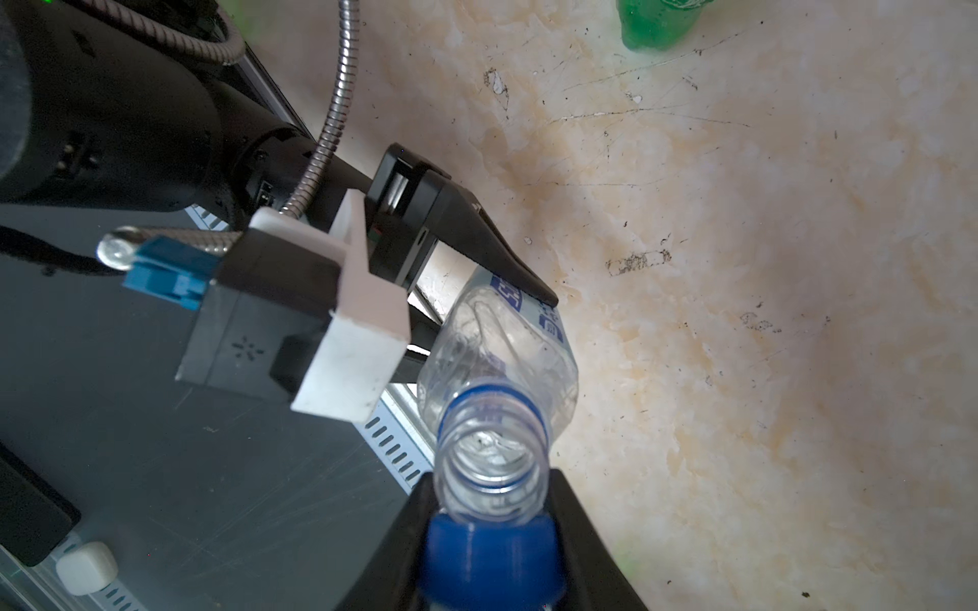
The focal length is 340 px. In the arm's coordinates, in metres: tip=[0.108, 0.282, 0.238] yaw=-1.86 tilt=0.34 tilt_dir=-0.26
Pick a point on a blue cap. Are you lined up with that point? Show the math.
Blue cap: pixel (490, 567)
Where the gripper would land: (494, 495)
Gap right in the picture ≈ -0.001 m
Gap up in the picture ≈ 0.006 m (measured parallel to the ground, though from here the point appears below the landing spot)
Picture right, in the arm's axes = (cos(yaw), sin(yaw)) = (cos(-1.86), sin(-1.86)) = (-0.285, -0.958)
Picture up, in the arm's axes = (-sin(yaw), cos(yaw)) = (0.958, -0.285)
Move = gap right · picture right + gap up · picture up = -0.001 · (-0.285, -0.958) + 0.006 · (0.958, -0.285) = (0.006, -0.001) m
Target = tip + move = (0.108, 0.282) + (0.006, -0.001) = (0.114, 0.281) m
Distance to move = √(0.006² + (-0.001)²) = 0.006 m
Lined up (within 0.02 m)? 0.006 < 0.02, so yes
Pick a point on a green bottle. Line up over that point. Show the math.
Green bottle: pixel (657, 22)
Where the gripper would land: (494, 495)
Gap right in the picture ≈ 0.112 m
Gap up in the picture ≈ 0.215 m
Picture right, in the arm's axes = (cos(yaw), sin(yaw)) = (cos(-1.86), sin(-1.86)) = (-0.285, -0.958)
Picture up, in the arm's axes = (-sin(yaw), cos(yaw)) = (0.958, -0.285)
Move = gap right · picture right + gap up · picture up = 0.112 · (-0.285, -0.958) + 0.215 · (0.958, -0.285) = (0.174, -0.169) m
Target = tip + move = (0.108, 0.282) + (0.174, -0.169) = (0.282, 0.113) m
Distance to move = √(0.174² + (-0.169)²) = 0.243 m
Lined up before the move (within 0.02 m)? 0.243 ≥ 0.02, so no
